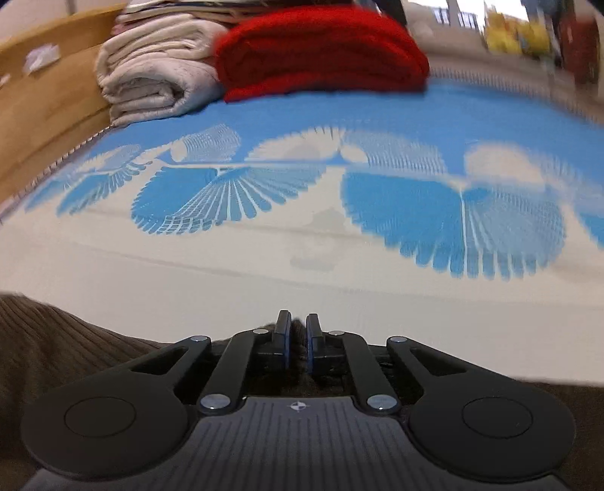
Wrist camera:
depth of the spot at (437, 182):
12 inches
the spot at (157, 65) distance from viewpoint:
28 inches
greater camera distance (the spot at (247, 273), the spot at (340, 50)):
the spot at (340, 50)
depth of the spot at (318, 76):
26 inches
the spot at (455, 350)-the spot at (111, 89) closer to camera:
the spot at (455, 350)
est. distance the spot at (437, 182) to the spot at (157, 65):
37 inches
